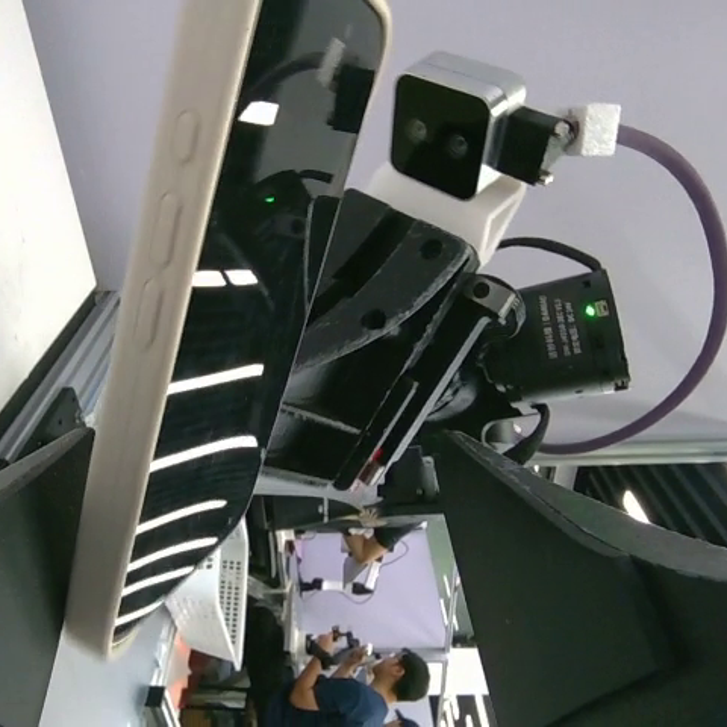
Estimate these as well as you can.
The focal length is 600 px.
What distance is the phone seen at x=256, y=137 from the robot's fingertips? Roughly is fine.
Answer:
7 centimeters.
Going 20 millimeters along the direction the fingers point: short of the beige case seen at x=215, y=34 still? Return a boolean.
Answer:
False
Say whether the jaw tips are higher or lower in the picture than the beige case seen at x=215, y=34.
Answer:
Lower.
